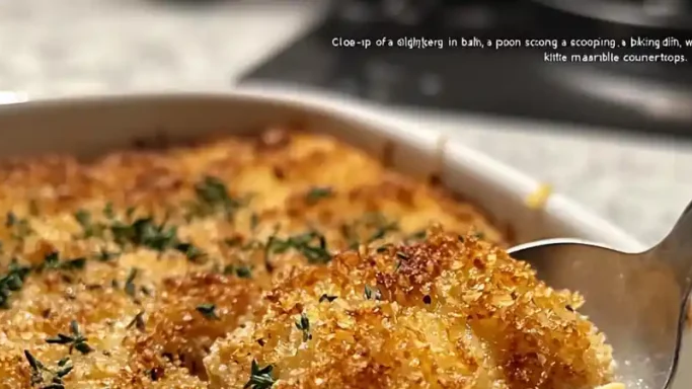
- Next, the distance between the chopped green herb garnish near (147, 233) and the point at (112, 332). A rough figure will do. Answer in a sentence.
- It comes to 5 cm.
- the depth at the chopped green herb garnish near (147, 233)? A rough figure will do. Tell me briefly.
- Roughly 35 cm.
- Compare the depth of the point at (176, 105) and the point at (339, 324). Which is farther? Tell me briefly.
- the point at (176, 105)
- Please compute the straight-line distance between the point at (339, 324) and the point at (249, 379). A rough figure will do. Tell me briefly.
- roughly 2 cm
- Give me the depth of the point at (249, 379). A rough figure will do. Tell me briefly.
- Estimated at 28 cm.
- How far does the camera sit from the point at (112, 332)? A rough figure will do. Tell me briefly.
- Estimated at 30 cm.
